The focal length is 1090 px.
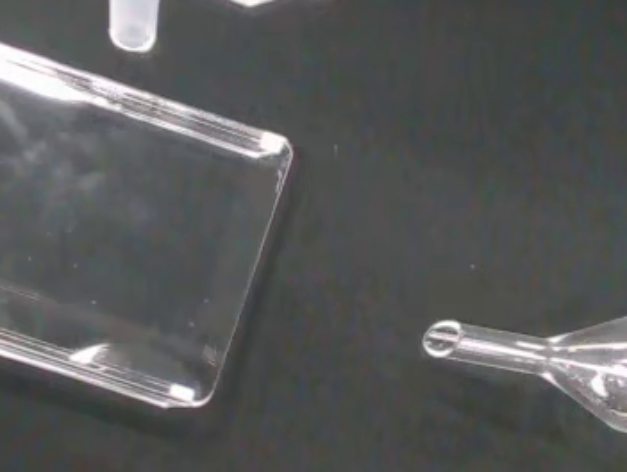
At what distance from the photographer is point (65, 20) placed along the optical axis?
366 mm

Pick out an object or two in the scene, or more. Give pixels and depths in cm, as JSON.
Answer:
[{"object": "funnel stand", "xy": [36, 202], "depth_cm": 33.4}]

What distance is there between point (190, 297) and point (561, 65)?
0.535 feet

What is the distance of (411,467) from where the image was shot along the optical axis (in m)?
0.32

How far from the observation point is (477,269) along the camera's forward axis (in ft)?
1.16

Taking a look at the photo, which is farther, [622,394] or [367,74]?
[367,74]

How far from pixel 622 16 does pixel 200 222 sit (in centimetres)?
18.2

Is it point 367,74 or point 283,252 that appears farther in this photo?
point 367,74

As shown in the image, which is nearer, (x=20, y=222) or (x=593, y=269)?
(x=20, y=222)

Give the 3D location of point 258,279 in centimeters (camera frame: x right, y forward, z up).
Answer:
(-1.7, 33.7, -1.4)

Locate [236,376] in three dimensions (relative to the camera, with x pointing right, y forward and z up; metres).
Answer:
(-0.023, 0.322, -0.042)

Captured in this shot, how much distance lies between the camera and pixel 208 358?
322 millimetres

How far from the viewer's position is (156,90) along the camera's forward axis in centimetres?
36.0

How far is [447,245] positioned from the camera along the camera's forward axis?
0.35 meters

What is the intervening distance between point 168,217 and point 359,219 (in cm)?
6.2

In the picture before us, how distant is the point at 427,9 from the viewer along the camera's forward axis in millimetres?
396

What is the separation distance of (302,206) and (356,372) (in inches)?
2.28

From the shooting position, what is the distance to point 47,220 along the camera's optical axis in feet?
1.09
